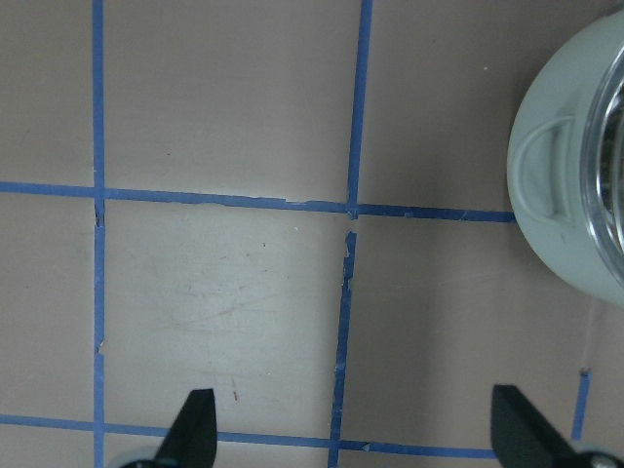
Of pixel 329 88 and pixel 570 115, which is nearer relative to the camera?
pixel 570 115

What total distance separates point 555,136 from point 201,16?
1.003ft

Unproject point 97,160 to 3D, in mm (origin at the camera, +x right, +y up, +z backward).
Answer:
(-201, 70, -419)

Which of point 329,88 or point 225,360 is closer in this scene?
point 329,88

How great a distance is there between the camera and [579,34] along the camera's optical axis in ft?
1.13

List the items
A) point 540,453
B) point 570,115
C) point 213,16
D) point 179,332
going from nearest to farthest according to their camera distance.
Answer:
point 540,453 < point 570,115 < point 213,16 < point 179,332

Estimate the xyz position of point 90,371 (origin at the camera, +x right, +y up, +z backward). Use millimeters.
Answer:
(-223, -135, -449)

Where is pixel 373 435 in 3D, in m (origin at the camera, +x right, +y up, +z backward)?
(0.059, -0.199, -0.451)

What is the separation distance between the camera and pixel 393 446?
1.481 ft

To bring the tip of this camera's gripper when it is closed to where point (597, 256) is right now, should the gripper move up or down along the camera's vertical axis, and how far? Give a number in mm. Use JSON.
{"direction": "up", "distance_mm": 44}

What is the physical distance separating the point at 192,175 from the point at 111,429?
27.1 centimetres

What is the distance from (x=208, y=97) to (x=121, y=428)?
1.110 ft

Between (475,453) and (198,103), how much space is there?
431 millimetres

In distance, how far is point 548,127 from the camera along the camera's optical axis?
11.36 inches

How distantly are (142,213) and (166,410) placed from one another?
199 millimetres

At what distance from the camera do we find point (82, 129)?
416 millimetres

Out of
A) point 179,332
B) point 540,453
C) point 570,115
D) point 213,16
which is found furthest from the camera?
point 179,332

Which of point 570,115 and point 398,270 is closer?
point 570,115

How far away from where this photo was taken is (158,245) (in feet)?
1.41

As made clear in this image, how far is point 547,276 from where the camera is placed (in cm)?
42.3

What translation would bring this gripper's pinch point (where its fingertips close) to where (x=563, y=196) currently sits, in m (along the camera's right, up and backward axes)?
(0.149, 0.083, -0.134)

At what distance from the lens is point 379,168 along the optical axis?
0.41 metres

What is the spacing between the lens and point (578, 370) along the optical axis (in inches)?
17.15

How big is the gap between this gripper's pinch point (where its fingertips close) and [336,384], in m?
0.30

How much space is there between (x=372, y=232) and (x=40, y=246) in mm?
318

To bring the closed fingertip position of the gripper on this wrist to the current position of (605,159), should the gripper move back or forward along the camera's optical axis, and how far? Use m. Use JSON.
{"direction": "forward", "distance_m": 0.124}

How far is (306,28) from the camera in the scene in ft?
1.30
